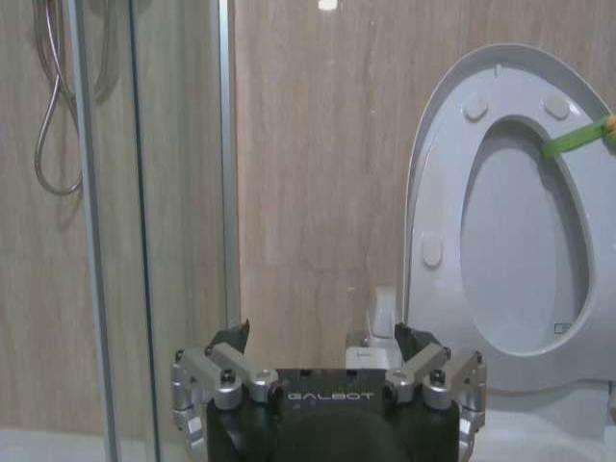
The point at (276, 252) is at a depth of 918 millimeters.
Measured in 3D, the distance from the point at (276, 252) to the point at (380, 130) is 390 millimeters.
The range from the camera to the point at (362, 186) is 875 millimeters.
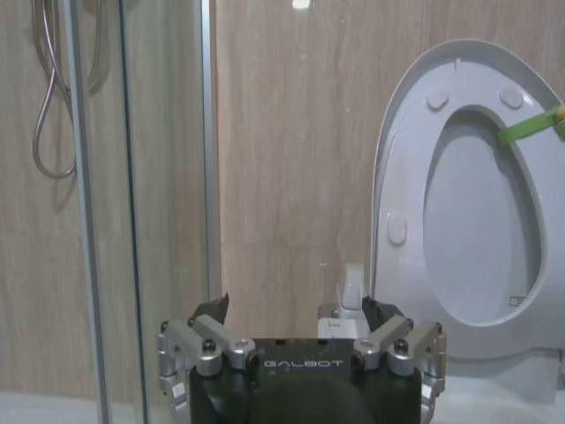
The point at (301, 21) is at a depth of 826 millimeters.
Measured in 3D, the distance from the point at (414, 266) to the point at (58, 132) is 1086 millimeters.
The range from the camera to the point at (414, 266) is 518 millimeters.
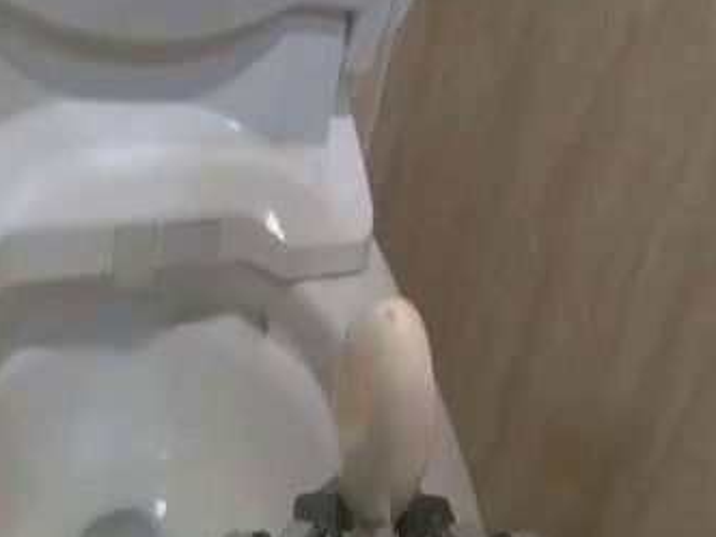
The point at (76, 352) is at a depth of 510 millimeters.
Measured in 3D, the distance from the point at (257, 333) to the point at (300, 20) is 185 millimeters.
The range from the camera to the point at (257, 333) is 561 millimeters.
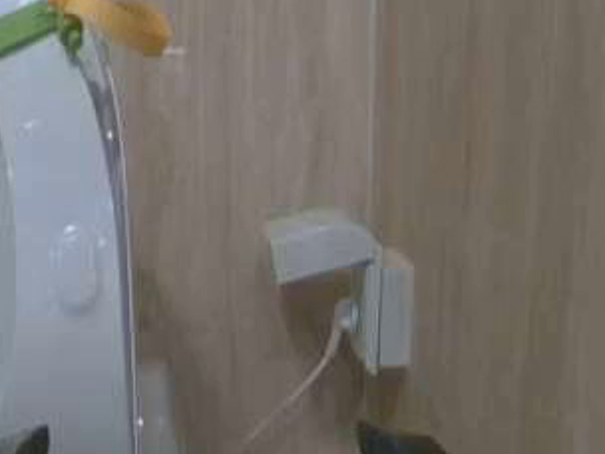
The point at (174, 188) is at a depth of 841 millimeters.
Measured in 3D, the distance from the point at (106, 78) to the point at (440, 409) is 422 millimeters.
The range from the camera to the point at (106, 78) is 494 millimeters.
